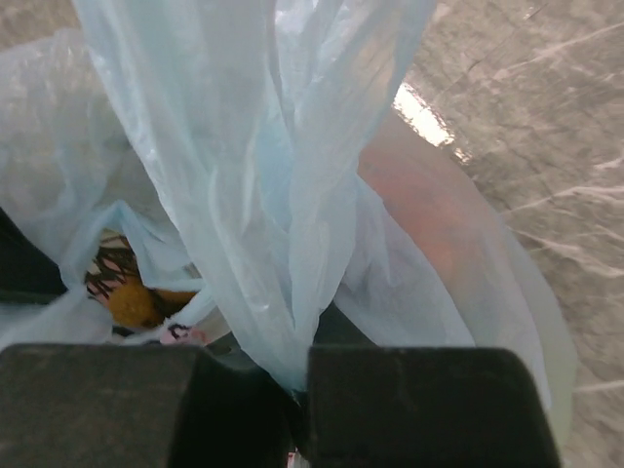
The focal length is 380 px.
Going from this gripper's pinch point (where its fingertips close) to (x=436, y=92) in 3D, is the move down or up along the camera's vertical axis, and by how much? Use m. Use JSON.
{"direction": "up", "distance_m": 0.104}

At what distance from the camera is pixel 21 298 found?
156 mm

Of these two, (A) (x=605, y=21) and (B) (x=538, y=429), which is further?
(A) (x=605, y=21)

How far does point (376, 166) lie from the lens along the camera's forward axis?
24.5 cm

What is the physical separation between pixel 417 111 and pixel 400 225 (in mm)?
72

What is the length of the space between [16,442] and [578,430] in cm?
26.4

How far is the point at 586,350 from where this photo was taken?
8.21 inches

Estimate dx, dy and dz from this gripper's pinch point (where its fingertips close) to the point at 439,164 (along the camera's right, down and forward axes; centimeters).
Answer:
(7.8, -6.0, 8.4)

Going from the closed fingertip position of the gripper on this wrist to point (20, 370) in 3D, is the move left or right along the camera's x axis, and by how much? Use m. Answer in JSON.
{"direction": "left", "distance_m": 0.021}

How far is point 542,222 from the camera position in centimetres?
21.5

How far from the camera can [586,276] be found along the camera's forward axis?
20.8cm

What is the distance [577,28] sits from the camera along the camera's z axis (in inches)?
8.11

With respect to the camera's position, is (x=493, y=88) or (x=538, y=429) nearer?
(x=538, y=429)

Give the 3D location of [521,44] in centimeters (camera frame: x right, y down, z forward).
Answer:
(11.5, -10.7, 21.6)

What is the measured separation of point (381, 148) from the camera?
0.802 ft

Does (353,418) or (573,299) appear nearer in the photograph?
(353,418)

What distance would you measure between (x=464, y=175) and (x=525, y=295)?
3.06 inches

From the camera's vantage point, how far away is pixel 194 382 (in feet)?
0.109

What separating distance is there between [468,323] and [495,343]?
0.018 m

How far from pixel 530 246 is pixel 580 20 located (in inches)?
4.91

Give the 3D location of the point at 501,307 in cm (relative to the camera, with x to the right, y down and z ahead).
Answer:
(10.4, 4.3, 21.9)

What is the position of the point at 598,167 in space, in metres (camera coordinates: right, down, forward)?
(0.150, -0.035, 0.204)

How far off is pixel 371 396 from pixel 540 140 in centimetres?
22.8

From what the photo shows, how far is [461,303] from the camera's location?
0.225 meters

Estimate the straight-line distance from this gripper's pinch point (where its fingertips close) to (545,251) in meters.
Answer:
0.148
